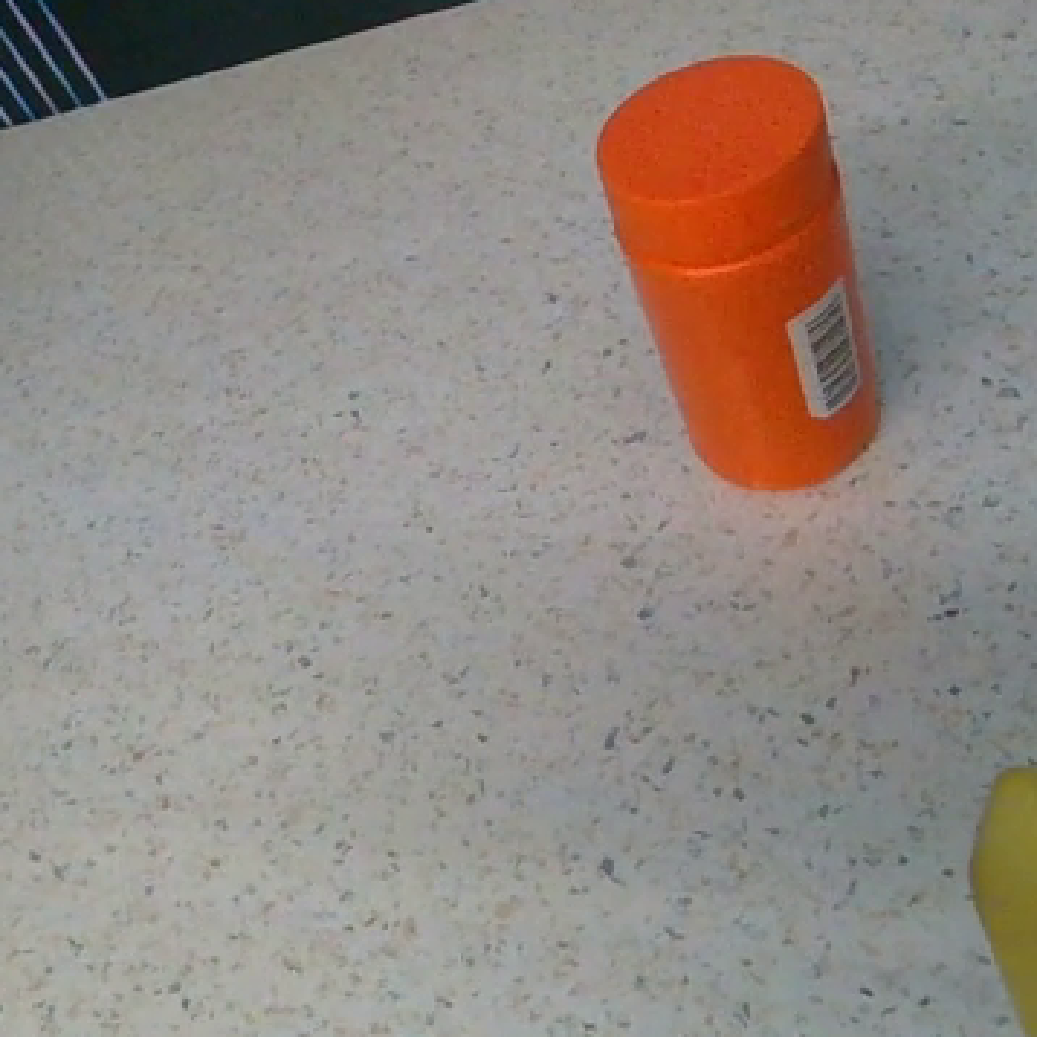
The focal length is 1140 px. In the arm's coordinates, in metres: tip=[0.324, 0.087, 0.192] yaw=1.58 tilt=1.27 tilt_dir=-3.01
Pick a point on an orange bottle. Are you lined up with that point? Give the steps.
Orange bottle: at (745, 267)
Spot straight below the gripper: below the image
Offset right in the image ~ 0.045 m
Offset up in the image ~ 0.159 m
Image right, in the arm's axes = (cos(yaw), sin(yaw)) = (cos(1.58), sin(1.58)) = (-0.009, 1.000)
Image up, in the arm's axes = (-sin(yaw), cos(yaw)) = (-1.000, -0.009)
Move = offset right * image right + offset up * image up = 0.045 * (-0.009, 1.000) + 0.159 * (-1.000, -0.009) = (-0.159, 0.044) m
Goal = tip + move = (0.324, 0.087) + (-0.159, 0.044) = (0.165, 0.131) m
Length of the move = sqrt((-0.159)**2 + 0.044**2) = 0.165 m
Lined up (within 0.02 m)? 0.165 >= 0.02, so no
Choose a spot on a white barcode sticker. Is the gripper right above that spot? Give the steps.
White barcode sticker: at (826, 354)
Spot straight below the gripper: below the image
Offset right in the image ~ 0.058 m
Offset up in the image ~ 0.162 m
Image right, in the arm's axes = (cos(yaw), sin(yaw)) = (cos(1.58), sin(1.58)) = (-0.009, 1.000)
Image up, in the arm's axes = (-sin(yaw), cos(yaw)) = (-1.000, -0.009)
Move = offset right * image right + offset up * image up = 0.058 * (-0.009, 1.000) + 0.162 * (-1.000, -0.009) = (-0.163, 0.057) m
Goal = tip + move = (0.324, 0.087) + (-0.163, 0.057) = (0.161, 0.144) m
Length of the move = sqrt((-0.163)**2 + 0.057**2) = 0.173 m
Lined up (within 0.02 m)? 0.173 >= 0.02, so no
